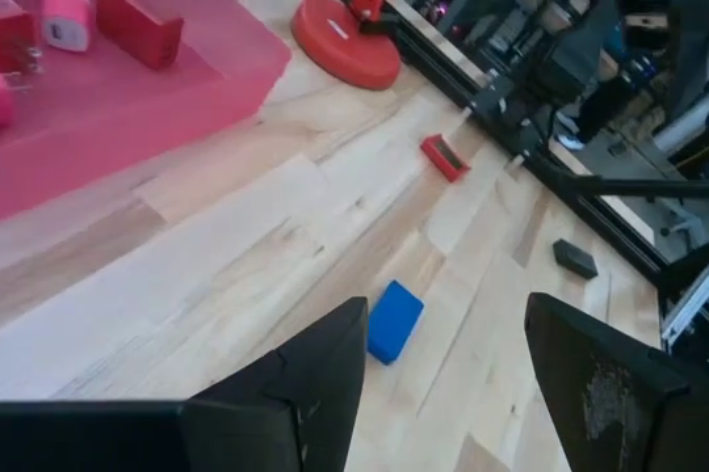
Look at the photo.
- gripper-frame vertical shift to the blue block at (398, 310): down by 11.6 cm
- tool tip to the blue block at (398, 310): 24.0 cm
